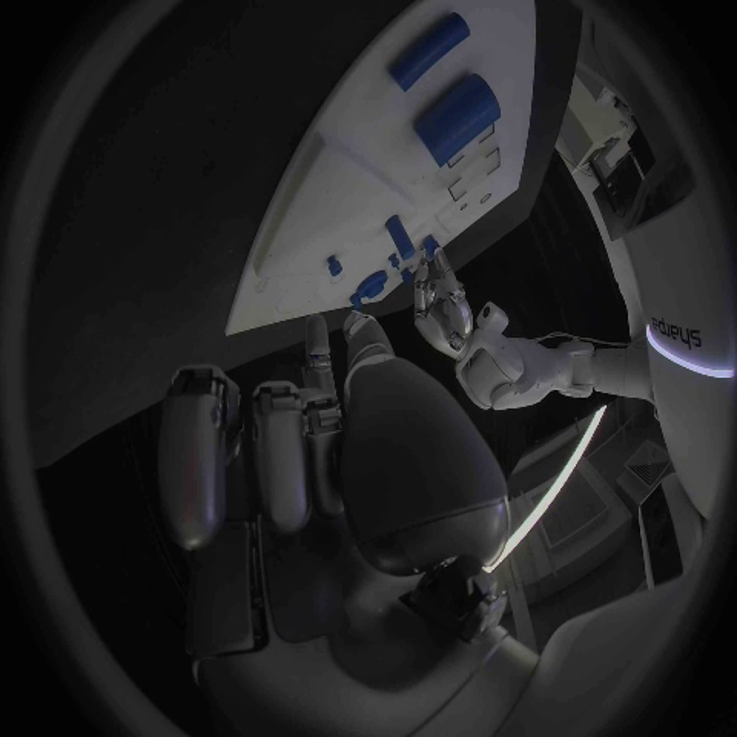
Query: Looking at this photo, what's the depth of the spot at pixel <247, 301>?
Result: Relative to the camera, the spot at pixel <247, 301> sits at a depth of 7.8 inches.
Query: Which of the two, the spot at pixel <315, 224> or the spot at pixel <476, 189>, is further from the camera?
Result: Out of the spot at pixel <315, 224> and the spot at pixel <476, 189>, the one further from the camera is the spot at pixel <476, 189>.
Query: Distance from the spot at pixel <326, 165> to the spot at pixel <315, 224>?
Result: The vector from the spot at pixel <315, 224> to the spot at pixel <326, 165> has a length of 1.8 inches.
Query: The spot at pixel <231, 194> or the spot at pixel <426, 203>: which one is nearer the camera?
Result: Out of the spot at pixel <231, 194> and the spot at pixel <426, 203>, closest to the camera is the spot at pixel <231, 194>.
